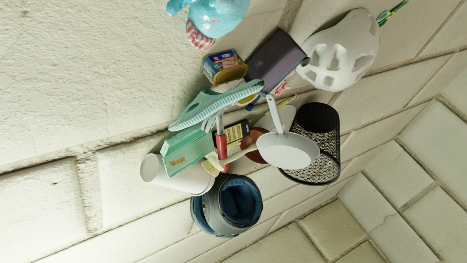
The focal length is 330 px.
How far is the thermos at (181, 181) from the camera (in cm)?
101.8
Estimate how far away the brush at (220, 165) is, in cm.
104.0
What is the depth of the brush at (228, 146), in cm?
112.9
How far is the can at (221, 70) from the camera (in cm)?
79.4
